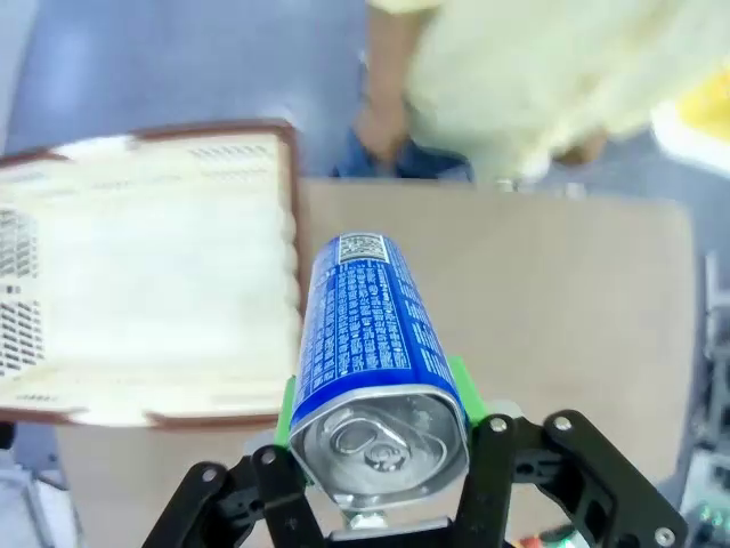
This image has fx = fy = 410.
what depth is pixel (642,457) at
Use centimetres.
Looks like 67.1 cm.
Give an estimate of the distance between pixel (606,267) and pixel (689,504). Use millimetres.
Straight line: 2659 mm.
